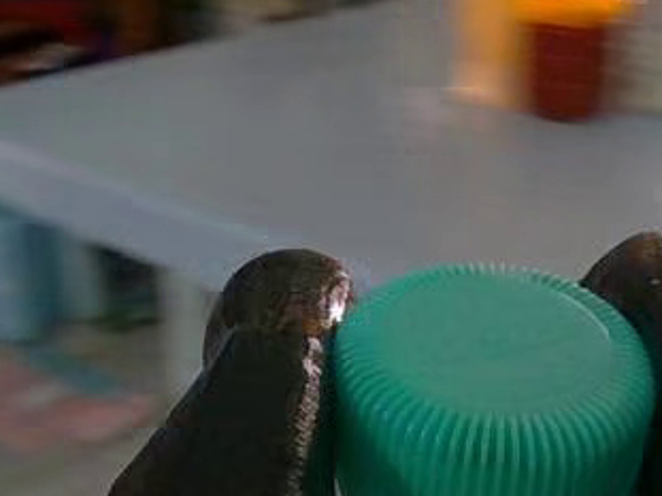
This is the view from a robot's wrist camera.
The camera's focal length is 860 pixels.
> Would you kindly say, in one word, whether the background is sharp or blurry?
Blurry
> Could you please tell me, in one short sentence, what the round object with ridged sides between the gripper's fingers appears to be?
It appears to be a green plastic screw cap.
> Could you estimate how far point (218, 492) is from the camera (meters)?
0.062 metres, roughly.
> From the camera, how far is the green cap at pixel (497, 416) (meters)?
Around 0.068 metres.
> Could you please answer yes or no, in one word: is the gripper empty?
No
